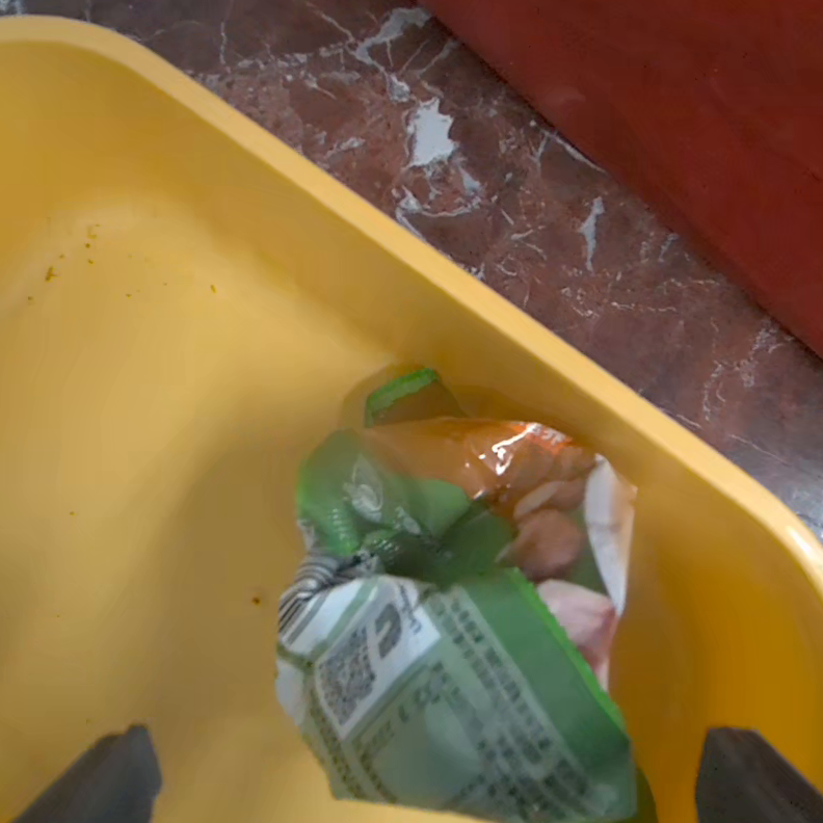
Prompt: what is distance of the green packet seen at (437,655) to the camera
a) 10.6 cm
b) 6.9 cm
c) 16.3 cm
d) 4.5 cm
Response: a

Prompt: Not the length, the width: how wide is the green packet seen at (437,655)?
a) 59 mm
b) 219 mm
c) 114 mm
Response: a

